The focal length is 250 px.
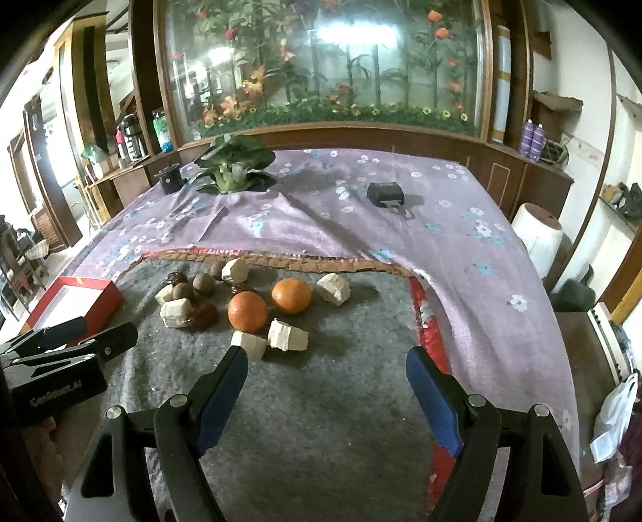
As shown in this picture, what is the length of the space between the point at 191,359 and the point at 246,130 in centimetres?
136.2

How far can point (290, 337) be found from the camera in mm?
174

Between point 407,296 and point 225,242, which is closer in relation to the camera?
point 407,296

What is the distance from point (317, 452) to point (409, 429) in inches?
2.49

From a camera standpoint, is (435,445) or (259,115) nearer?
(435,445)

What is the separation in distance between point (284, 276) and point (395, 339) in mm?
125

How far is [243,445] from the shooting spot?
5.43 inches

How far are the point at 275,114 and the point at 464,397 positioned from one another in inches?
56.74

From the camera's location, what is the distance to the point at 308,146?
3.752 feet

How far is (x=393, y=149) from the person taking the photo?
1102 millimetres

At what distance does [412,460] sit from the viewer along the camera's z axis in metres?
0.123

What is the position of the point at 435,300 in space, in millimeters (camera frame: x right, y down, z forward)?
(106, 14, 218)

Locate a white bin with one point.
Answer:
(538, 233)

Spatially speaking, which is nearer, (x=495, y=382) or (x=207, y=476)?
(x=207, y=476)

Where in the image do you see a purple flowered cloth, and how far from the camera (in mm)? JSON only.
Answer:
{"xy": [361, 225], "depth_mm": 322}

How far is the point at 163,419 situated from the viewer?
57 millimetres

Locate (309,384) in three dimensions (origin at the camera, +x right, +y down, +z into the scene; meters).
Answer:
(-0.011, 0.072, 0.172)

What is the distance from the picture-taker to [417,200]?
1.210 ft

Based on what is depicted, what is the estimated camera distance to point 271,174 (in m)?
0.487
